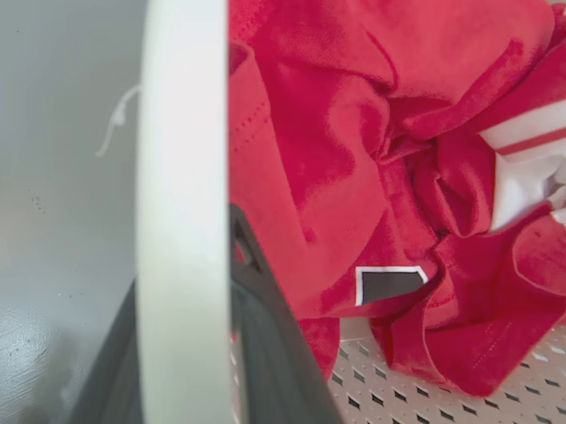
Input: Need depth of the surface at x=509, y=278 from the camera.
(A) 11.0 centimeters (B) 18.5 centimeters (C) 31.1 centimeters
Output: B
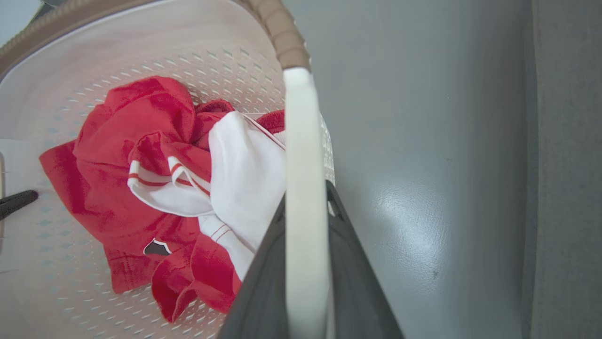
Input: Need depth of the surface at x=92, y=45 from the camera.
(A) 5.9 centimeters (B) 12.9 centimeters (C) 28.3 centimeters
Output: B
